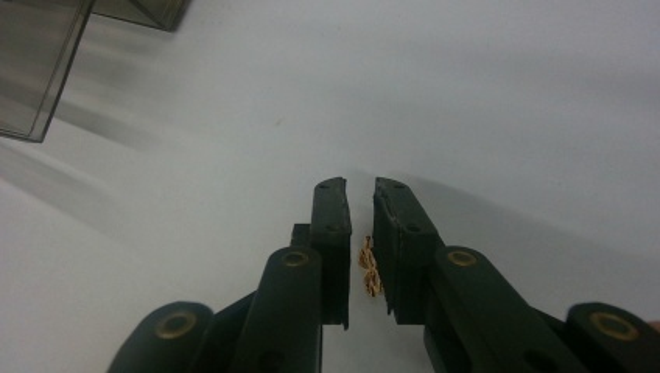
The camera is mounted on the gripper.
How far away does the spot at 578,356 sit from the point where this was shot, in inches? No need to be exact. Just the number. 2
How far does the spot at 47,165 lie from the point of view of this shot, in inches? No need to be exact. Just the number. 7
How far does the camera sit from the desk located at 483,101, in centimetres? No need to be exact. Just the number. 12
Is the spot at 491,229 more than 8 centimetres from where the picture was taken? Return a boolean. True
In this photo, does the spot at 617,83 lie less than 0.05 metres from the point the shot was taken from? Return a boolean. False
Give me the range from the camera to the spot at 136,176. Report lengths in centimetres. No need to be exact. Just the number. 15
